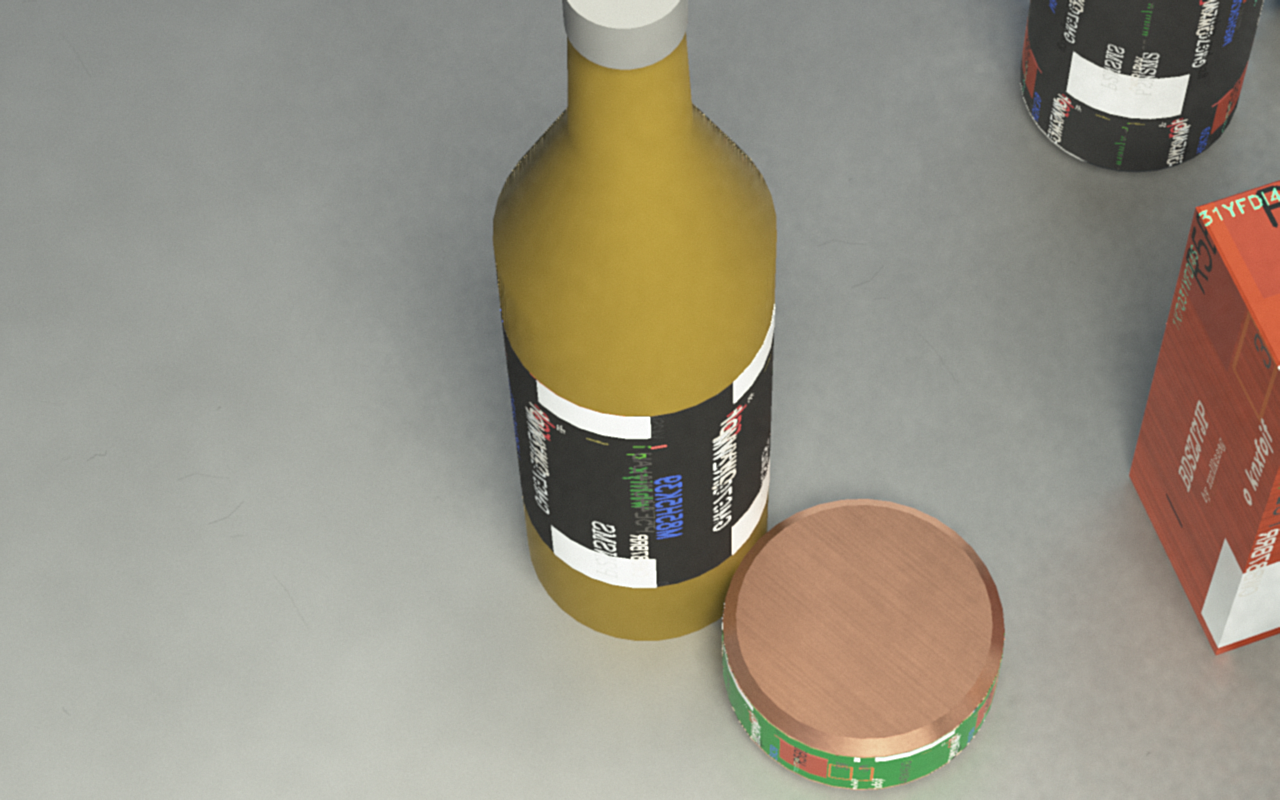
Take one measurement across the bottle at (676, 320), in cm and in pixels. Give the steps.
Actual size ~ 7.4 cm
Edges: (502, 320), (774, 320)
Apparent size = 774 - 502 = 272 px
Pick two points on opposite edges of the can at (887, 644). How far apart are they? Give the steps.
Actual size ~ 8.4 cm
Edges: (722, 644), (1003, 644)
Apparent size = 1003 - 722 = 281 px
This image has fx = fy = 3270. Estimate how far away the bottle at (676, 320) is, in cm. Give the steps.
Distance = focal length * actual size / apparent size = 3270 * 7.4 / 272 = 89.0 cm
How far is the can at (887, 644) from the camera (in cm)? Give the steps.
Distance = focal length * actual size / apparent size = 3270 * 8.4 / 281 = 97.8 cm
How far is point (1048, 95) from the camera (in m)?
1.078
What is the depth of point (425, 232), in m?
1.089
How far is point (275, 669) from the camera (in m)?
1.015
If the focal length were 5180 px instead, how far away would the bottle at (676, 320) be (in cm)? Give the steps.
Distance = focal length * actual size / apparent size = 5180 * 7.4 / 272 = 140.9 cm
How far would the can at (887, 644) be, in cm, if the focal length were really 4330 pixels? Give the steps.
Distance = focal length * actual size / apparent size = 4330 * 8.4 / 281 = 129.4 cm
